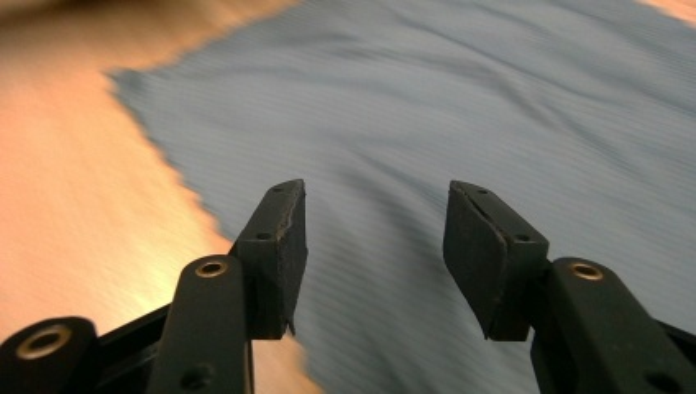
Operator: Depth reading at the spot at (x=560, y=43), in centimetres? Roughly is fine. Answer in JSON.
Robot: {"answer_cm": 17}
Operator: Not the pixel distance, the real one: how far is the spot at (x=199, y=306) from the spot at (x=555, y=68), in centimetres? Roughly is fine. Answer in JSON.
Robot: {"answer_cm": 18}
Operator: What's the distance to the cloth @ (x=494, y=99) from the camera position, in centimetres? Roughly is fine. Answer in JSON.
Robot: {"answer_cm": 15}
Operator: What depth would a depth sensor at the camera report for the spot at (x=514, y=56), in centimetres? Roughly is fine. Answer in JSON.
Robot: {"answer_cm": 17}
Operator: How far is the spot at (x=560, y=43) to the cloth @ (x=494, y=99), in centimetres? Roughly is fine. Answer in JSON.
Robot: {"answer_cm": 5}
